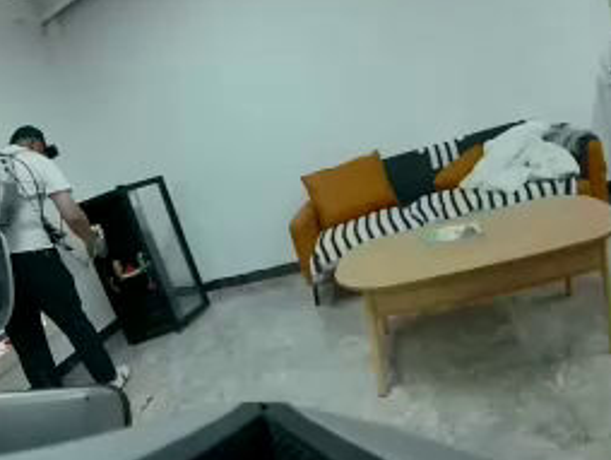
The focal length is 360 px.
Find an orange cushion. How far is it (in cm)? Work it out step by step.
Position in the image: (345, 191)
Edge pixels: (314, 202), (387, 178)
Span in the image = √((387 - 314)² + (202 - 178)²) = 77 px
Physical span ≈ 47.4 cm
Depth = focal length × physical span / span in the image = 360 × 47.4 / 77 = 221.6 cm
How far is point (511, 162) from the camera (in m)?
1.671
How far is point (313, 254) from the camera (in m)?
1.892
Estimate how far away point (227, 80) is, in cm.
243.5
